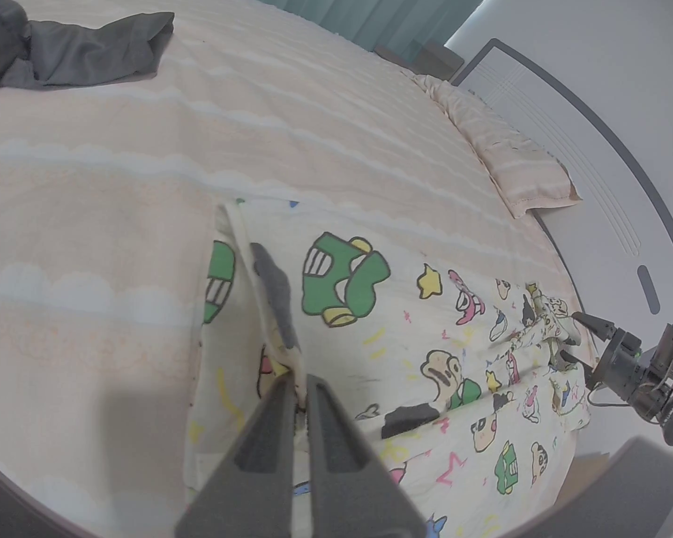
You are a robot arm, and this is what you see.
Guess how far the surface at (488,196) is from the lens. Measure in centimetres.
The depth is 46.4 centimetres.
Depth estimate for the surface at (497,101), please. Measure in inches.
34.2 inches or so.
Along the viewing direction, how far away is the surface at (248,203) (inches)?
Maybe 4.5 inches.
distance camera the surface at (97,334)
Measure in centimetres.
Approximately 6.2 centimetres.
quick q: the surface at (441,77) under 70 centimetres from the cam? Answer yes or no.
No.
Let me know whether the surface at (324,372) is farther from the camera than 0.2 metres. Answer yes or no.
No.
